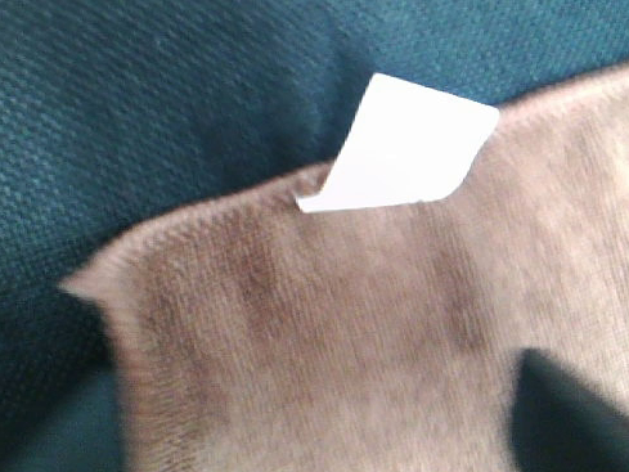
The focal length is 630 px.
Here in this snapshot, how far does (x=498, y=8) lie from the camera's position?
0.445ft

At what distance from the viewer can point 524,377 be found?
10.6 cm

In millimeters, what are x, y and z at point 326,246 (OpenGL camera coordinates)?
(2, -2, -129)

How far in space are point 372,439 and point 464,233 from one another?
4.8cm

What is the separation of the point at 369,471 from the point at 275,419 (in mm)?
24

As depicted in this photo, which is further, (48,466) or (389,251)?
(389,251)

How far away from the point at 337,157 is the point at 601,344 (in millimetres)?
78

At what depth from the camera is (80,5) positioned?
0.382 ft

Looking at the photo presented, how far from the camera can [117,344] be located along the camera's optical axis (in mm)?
121

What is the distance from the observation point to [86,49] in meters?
0.117

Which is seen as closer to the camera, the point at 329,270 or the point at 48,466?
the point at 48,466

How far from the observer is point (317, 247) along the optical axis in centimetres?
12.8

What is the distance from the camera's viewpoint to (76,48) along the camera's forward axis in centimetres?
11.6

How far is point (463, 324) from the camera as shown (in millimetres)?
137

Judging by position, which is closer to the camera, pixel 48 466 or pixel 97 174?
pixel 48 466

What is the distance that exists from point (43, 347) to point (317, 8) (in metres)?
0.083

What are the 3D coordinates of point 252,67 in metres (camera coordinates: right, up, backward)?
(-0.012, 0.033, -0.124)

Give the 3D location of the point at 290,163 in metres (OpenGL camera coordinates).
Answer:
(-0.005, 0.014, -0.127)

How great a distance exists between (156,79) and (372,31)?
4.4 cm

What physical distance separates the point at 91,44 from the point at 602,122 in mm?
109

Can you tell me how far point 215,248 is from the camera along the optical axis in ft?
0.405
